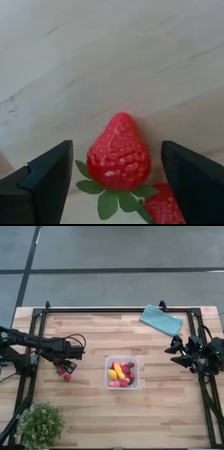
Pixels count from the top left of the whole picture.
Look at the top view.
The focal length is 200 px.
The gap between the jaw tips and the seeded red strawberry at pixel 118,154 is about 16 mm.
